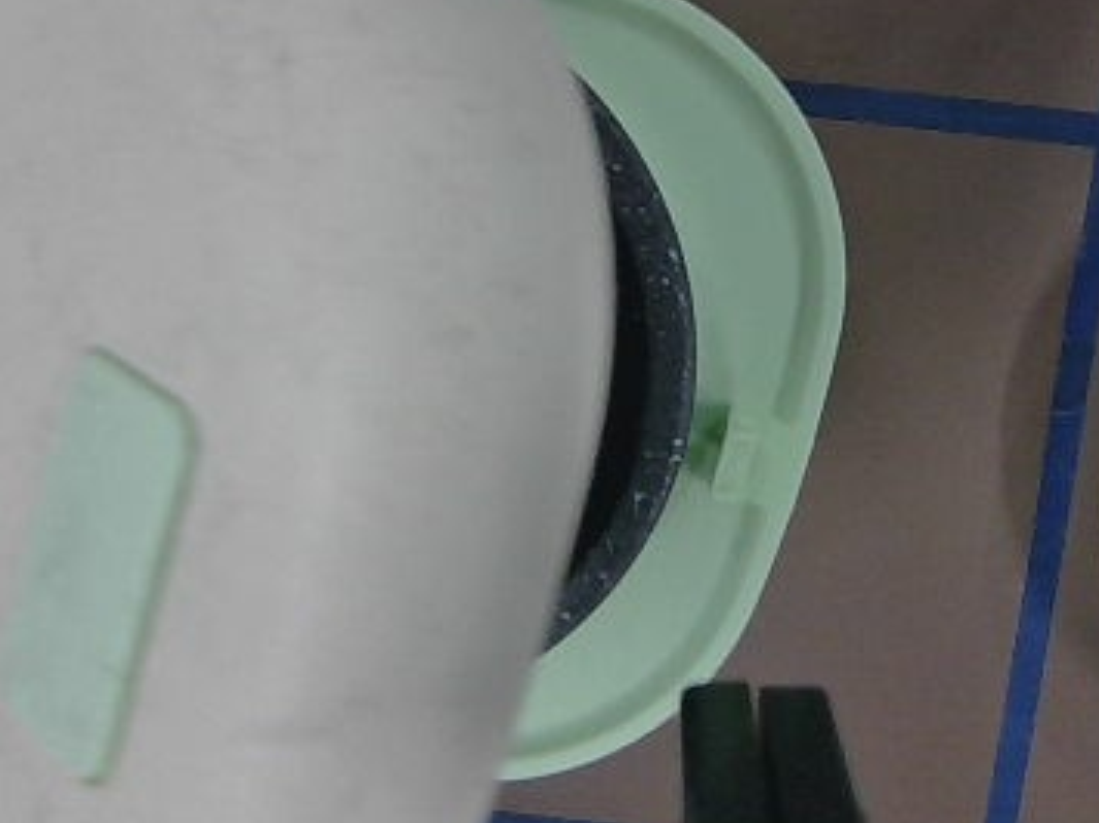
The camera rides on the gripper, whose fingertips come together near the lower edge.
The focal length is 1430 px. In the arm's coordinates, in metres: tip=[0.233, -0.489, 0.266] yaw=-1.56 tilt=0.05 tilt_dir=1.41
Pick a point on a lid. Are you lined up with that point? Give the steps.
Lid: pixel (162, 388)
Where the gripper would land: (742, 520)
Error right in the image ≈ -0.072 m
Error up in the image ≈ 0.043 m
Image right, in the arm's axes = (cos(yaw), sin(yaw)) = (cos(-1.56), sin(-1.56)) = (0.011, -1.000)
Image up, in the arm's axes = (-sin(yaw), cos(yaw)) = (1.000, 0.011)
Move = error right * image right + error up * image up = -0.072 * (0.011, -1.000) + 0.043 * (1.000, 0.011) = (0.042, 0.072) m
New position = tip + move = (0.233, -0.489) + (0.042, 0.072) = (0.275, -0.417) m
Distance to move = sqrt(0.042^2 + 0.072^2) = 0.083 m
Lined up (within 0.02 m)? 0.083 >= 0.02, so no
